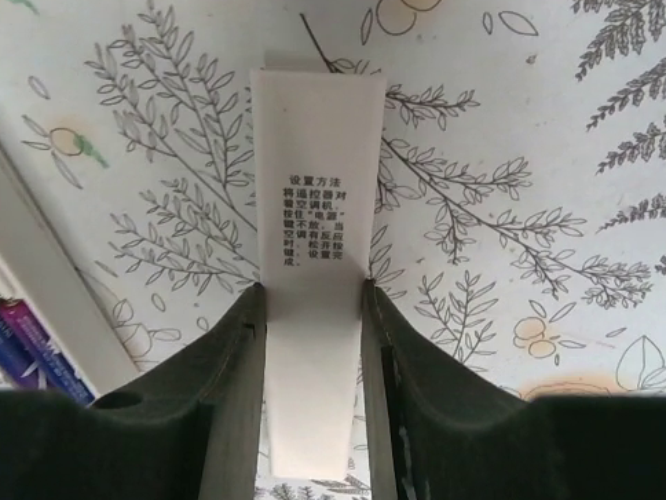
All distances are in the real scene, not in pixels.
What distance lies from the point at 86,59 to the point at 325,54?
55 millimetres

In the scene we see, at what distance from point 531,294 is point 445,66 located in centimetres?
7.3

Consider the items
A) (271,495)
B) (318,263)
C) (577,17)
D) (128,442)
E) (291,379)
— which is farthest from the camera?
(271,495)

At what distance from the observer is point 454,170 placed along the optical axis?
133 millimetres

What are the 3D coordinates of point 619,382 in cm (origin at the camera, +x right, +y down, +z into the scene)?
(9.3, 4.3, 17.7)

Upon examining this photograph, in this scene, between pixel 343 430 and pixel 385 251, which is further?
pixel 343 430

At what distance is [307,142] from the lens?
124 millimetres

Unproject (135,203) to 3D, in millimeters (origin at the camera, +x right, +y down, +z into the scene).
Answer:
(-54, -13, 145)

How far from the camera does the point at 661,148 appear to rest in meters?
0.126

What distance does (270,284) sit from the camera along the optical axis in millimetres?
151

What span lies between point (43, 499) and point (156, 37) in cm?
10.6

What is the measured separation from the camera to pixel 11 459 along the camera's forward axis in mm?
32

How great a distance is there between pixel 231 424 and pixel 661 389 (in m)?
0.158

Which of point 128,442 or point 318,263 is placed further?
point 318,263

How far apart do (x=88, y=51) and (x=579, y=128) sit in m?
0.114

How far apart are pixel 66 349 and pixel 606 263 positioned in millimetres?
153

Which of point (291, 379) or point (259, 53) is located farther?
point (291, 379)

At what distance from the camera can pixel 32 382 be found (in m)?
0.162

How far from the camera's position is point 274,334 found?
163 mm

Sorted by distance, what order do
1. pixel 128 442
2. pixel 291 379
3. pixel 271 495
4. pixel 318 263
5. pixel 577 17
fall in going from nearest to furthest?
1. pixel 128 442
2. pixel 577 17
3. pixel 318 263
4. pixel 291 379
5. pixel 271 495

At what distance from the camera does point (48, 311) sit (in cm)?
14.8

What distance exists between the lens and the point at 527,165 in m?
0.131

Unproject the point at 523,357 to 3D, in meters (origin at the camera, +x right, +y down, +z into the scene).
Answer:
(0.060, 0.034, 0.173)
